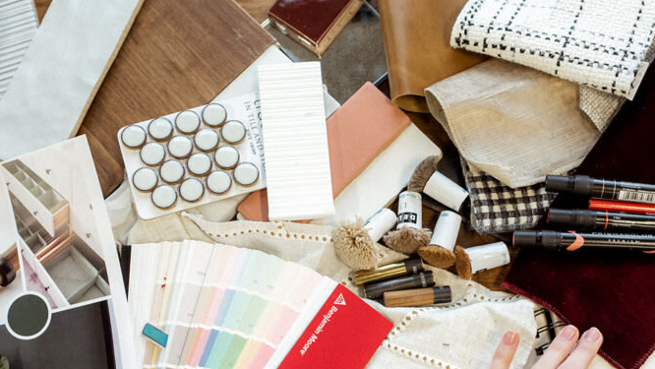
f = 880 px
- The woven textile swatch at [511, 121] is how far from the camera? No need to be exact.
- around 0.64 m
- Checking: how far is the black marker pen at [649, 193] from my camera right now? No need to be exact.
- around 0.62 m
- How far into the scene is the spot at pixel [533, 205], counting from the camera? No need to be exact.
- around 0.63 m
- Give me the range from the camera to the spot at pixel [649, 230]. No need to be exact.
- around 0.62 m
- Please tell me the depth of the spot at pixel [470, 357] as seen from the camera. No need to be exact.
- around 0.61 m
